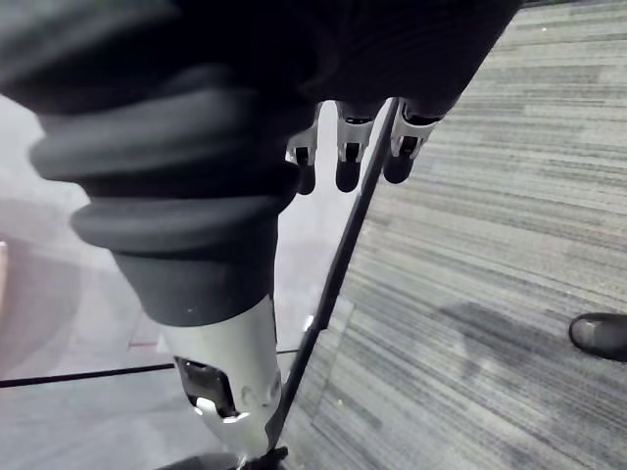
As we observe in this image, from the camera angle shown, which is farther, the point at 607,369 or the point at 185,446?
the point at 185,446

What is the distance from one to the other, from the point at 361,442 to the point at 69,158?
0.791 metres

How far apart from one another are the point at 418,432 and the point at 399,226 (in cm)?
44.2

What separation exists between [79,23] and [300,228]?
0.602 metres

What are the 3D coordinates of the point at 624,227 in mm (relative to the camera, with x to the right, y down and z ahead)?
(523, -29, 474)

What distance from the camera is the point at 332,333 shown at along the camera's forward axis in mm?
767

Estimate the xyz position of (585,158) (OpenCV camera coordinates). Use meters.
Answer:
(0.501, -0.156, 0.523)

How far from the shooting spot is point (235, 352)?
0.214 ft

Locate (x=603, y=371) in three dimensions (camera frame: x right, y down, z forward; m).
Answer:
(0.474, 0.201, 0.459)

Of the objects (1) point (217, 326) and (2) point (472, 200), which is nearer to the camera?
(1) point (217, 326)

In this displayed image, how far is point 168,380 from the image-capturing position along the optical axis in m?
0.487

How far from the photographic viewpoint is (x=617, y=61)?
1.689 ft

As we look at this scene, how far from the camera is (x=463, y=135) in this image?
65.8cm

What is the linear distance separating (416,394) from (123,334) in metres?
0.561

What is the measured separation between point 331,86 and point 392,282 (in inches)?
26.30

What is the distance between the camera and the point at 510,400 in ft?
1.719

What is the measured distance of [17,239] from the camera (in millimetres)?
306

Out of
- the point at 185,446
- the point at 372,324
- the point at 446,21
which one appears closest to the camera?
the point at 446,21

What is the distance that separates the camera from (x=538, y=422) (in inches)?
19.54

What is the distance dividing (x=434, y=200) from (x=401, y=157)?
57.5cm

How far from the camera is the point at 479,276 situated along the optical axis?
0.589 m

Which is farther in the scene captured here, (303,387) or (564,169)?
(303,387)

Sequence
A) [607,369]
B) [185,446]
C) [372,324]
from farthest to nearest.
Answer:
[372,324] > [185,446] > [607,369]
